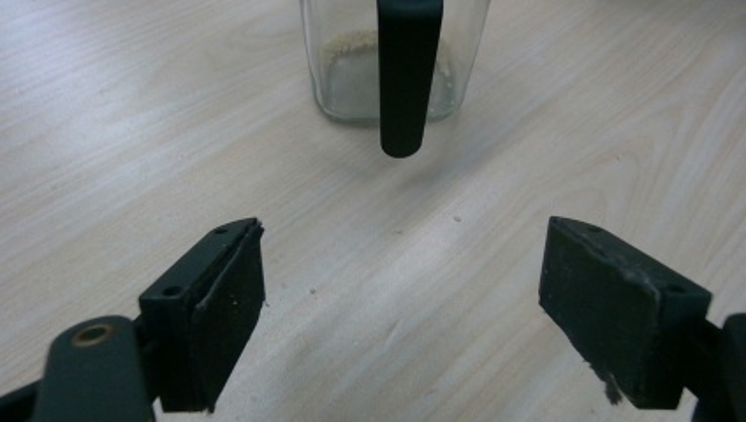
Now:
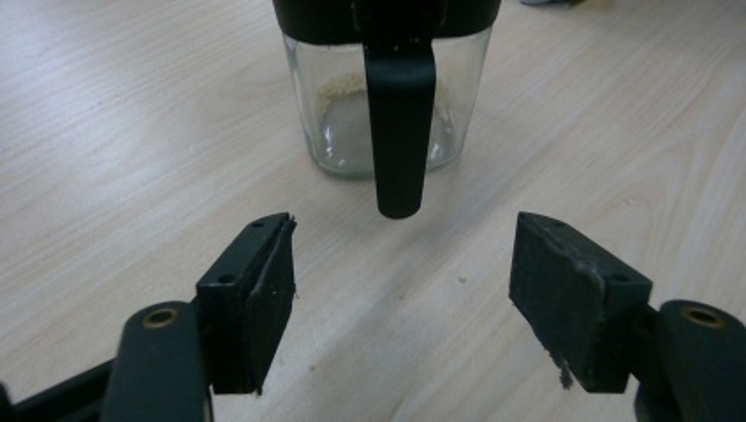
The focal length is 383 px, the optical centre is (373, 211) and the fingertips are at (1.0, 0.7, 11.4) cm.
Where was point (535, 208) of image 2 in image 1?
[531, 159]
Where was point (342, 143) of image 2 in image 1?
[347, 92]
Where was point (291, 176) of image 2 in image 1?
[295, 122]
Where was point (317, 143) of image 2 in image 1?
[323, 90]
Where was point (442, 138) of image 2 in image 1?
[443, 91]
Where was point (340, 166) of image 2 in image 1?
[344, 113]
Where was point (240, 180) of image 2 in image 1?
[245, 123]
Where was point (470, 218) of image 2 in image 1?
[468, 165]
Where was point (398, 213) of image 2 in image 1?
[400, 151]
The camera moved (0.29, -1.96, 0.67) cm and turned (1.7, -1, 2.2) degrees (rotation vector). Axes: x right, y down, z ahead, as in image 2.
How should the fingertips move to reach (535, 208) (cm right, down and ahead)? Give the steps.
Match in image 1: (531, 159)
Lens distortion: small
With the camera's turn undone = (531, 159) rotated by (-1.7, 1, -2.2) degrees = (536, 164)
Shift in y = 164 − 208 = -44 px
Pixels from centre = 164 − 211 = -47 px
Depth = (focal length × move down − pixels from centre × move ahead) ÷ shift = (383 × (-1.96) − (-47) × 0.67) ÷ (-44) = (-750.68 − (-31.49)) ÷ (-44) = -719.19 ÷ (-44) = 16.3 cm
Right of the camera = (x − centre x) × depth ÷ focal length = (535 − 373) × 16.3 ÷ 383 = 6.9 cm
Down from the camera = (y − centre y) × depth ÷ focal length = (208 − 211) × 16.3 ÷ 383 = -0.1 cm
Offset = (right, down, depth) − fingertips = (6.9, -0.1, 16.3) − (1.0, 0.7, 11.4) = (5.9, -0.8, 4.9) cm
Between the fingers? no
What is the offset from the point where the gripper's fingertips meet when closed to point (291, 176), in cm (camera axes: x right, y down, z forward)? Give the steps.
Match in image 1: (295, 122)
Lens distortion: small
With the camera's turn undone = (295, 122) rotated by (-1.7, 1, -2.2) degrees = (299, 137)
Shift in y = 137 − 176 = -39 px
Pixels from centre = 137 − 211 = -74 px
Depth = (focal length × move down − pixels from centre × move ahead) ÷ shift = (383 × (-1.96) − (-74) × 0.67) ÷ (-39) = (-750.68 − (-49.58)) ÷ (-39) = -701.1 ÷ (-39) = 18.0 cm
Right of the camera = (x − centre x) × depth ÷ focal length = (291 − 373) × 18.0 ÷ 383 = -3.9 cm
Down from the camera = (y − centre y) × depth ÷ focal length = (176 − 211) × 18.0 ÷ 383 = -1.6 cm
Offset = (right, down, depth) − fingertips = (-3.9, -1.6, 18.0) − (1.0, 0.7, 11.4) = (-4.9, -2.3, 6.6) cm
Between the fingers? no
